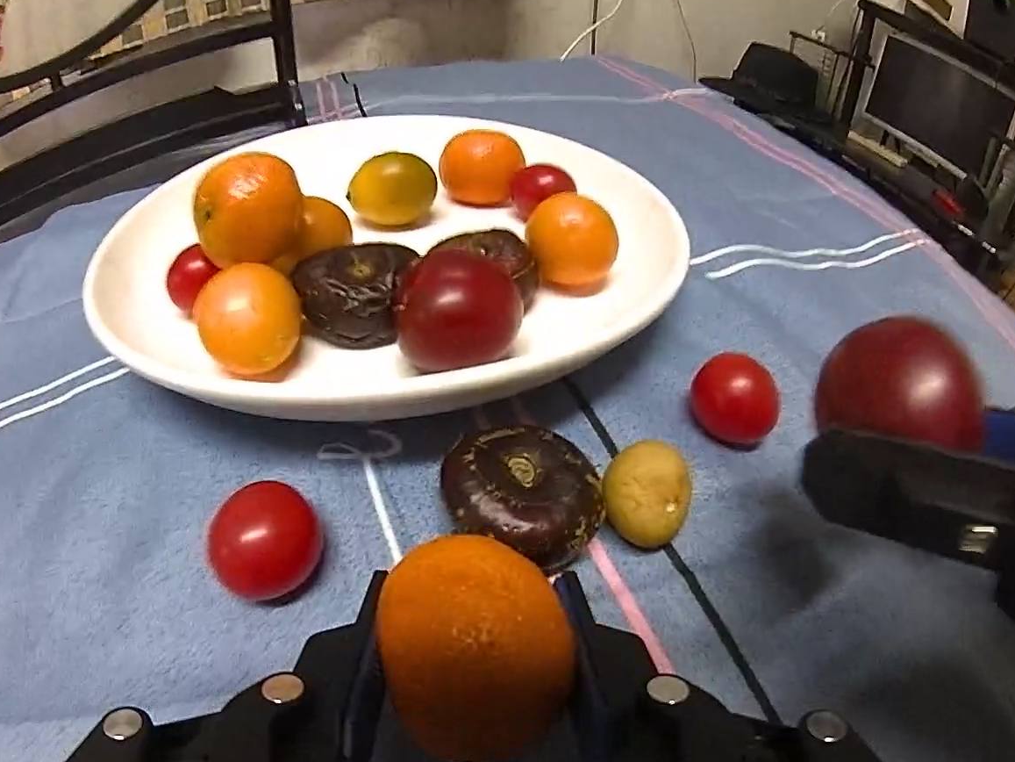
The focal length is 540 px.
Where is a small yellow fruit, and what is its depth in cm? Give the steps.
Location: (649, 493)
Edges: (641, 440), (654, 549)
Apparent size = √((654 − 641)² + (549 − 440)²) = 110 px
Actual size ≈ 2.9 cm
Depth = focal length × actual size ÷ apparent size = 540 × 2.9 ÷ 110 = 14.2 cm
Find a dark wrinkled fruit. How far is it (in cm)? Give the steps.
Location: (523, 493)
Edges: (448, 453), (600, 526)
Apparent size = √((600 − 448)² + (526 − 453)²) = 169 px
Actual size ≈ 4.3 cm
Depth = focal length × actual size ÷ apparent size = 540 × 4.3 ÷ 169 = 13.7 cm
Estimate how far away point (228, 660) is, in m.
0.12
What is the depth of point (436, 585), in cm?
8.9
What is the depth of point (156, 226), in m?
0.21
